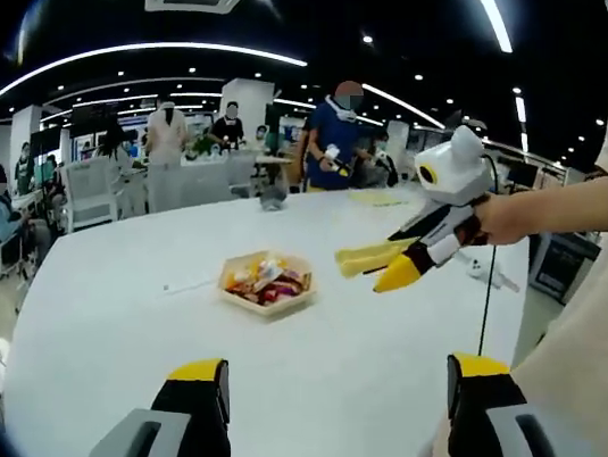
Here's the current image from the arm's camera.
point (233, 308) depth (from camera):
43 cm.
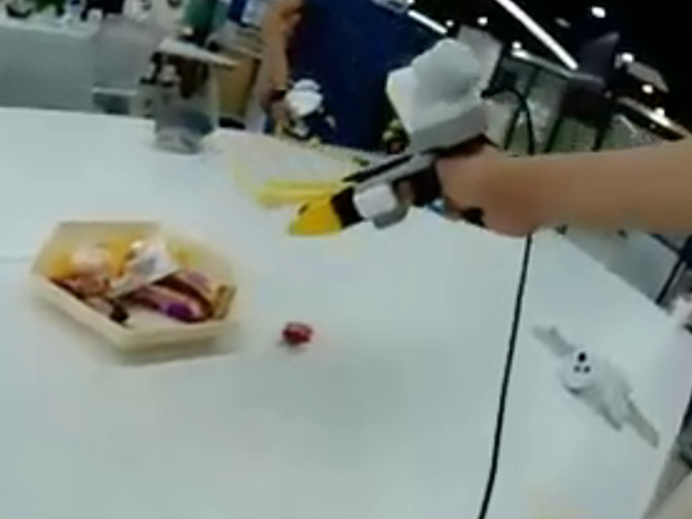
point (618, 388) depth (from camera):
70 cm.
